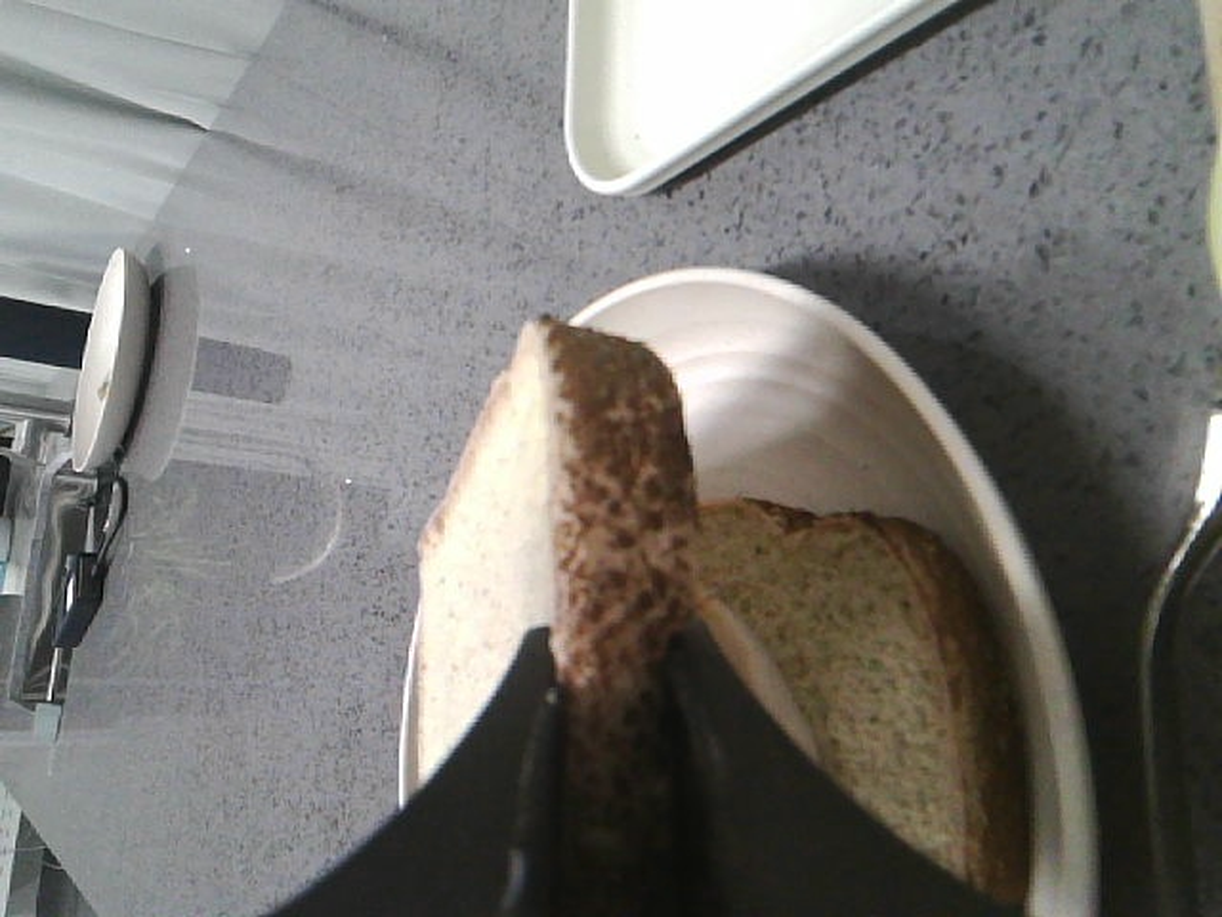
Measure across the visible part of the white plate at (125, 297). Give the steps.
Physical size ≈ 19.8 cm
Edges: (92, 469), (134, 256)
Apparent size = √((134 - 92)² + (469 - 256)²) = 217 px
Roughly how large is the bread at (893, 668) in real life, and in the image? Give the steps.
Physical size ≈ 6.7 cm
Edges: (789, 510), (1026, 870)
Apparent size = √((1026 - 789)² + (870 - 510)²) = 431 px
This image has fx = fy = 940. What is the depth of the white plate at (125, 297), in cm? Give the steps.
Distance = focal length · physical size / apparent size = 940 · 19.8 / 217 = 85.8 cm
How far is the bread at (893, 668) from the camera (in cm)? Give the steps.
Distance = focal length · physical size / apparent size = 940 · 6.7 / 431 = 14.6 cm
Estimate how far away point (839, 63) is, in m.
0.196
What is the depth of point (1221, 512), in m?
0.127
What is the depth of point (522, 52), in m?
0.342
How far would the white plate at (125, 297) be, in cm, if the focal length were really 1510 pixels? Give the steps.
Distance = focal length · physical size / apparent size = 1510 · 19.8 / 217 = 137.8 cm
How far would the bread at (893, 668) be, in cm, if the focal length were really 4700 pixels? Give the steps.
Distance = focal length · physical size / apparent size = 4700 · 6.7 / 431 = 73.1 cm
